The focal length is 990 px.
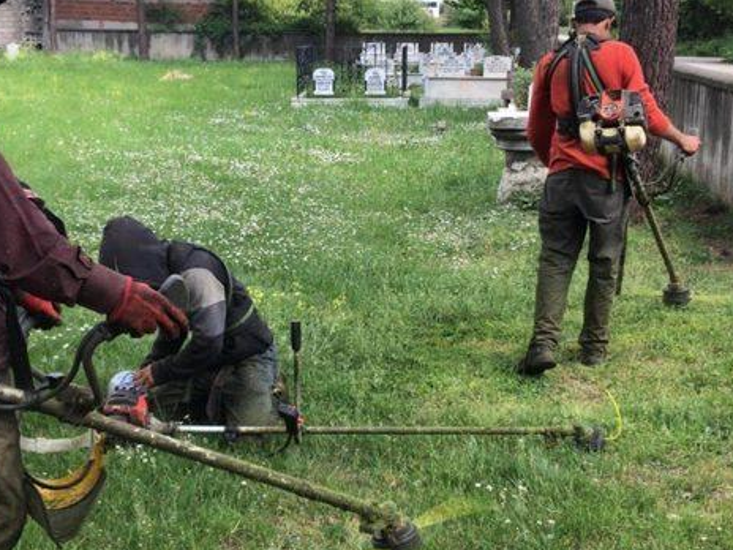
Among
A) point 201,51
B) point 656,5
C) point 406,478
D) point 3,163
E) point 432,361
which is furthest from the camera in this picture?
point 201,51

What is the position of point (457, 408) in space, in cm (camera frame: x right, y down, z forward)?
(46, 68, 510)

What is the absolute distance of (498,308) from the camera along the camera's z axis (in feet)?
22.2

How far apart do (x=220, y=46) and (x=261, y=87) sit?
60.4 feet

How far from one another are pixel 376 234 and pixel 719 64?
23633 millimetres

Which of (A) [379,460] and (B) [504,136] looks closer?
(A) [379,460]

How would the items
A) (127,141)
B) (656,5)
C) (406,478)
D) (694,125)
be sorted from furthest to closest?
(127,141), (694,125), (656,5), (406,478)

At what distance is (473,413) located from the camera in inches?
197

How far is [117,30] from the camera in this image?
4473 centimetres

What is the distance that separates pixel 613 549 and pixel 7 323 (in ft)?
7.42

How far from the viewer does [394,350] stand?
5.96 metres

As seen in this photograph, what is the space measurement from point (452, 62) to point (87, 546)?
68.9 feet

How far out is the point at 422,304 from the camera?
22.5 ft

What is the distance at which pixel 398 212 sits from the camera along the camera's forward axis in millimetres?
10192

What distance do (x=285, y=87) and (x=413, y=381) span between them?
22.3 metres

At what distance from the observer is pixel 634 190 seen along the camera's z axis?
5.83 metres

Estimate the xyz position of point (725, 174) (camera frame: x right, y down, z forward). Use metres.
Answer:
(3.46, -0.97, 9.62)

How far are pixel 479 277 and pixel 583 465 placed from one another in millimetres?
3290

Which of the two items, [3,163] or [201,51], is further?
[201,51]

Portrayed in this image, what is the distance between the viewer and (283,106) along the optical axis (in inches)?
859

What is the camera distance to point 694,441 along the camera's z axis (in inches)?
183

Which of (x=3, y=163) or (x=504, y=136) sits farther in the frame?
(x=504, y=136)

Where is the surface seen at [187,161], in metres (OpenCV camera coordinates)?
(-2.46, -1.55, 13.46)
